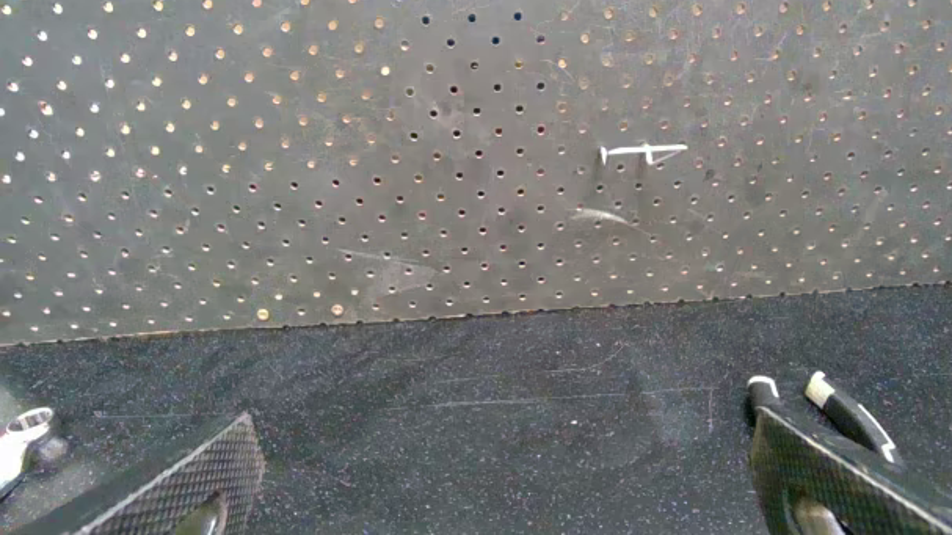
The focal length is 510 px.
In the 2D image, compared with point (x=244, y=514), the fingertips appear higher.
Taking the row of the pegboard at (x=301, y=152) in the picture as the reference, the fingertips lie below it.
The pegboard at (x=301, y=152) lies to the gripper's left.
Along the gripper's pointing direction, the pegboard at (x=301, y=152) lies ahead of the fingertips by 0.225 m.
